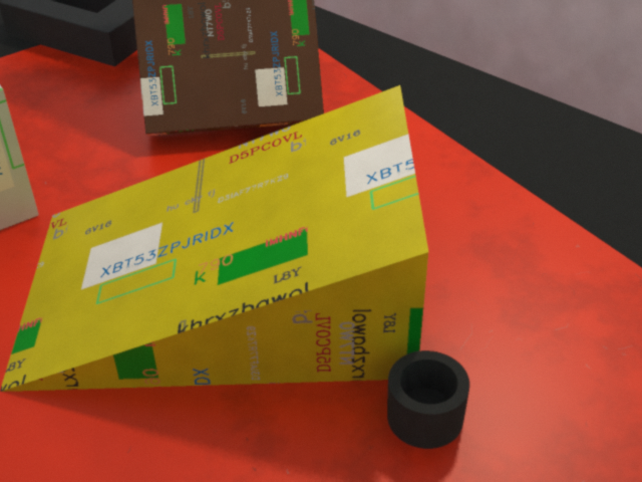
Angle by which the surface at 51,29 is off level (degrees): 90°
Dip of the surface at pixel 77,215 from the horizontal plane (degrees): 22°
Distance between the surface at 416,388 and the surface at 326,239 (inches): 2.8 in
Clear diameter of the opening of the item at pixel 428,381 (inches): 0.9 in
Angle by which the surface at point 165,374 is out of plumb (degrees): 0°
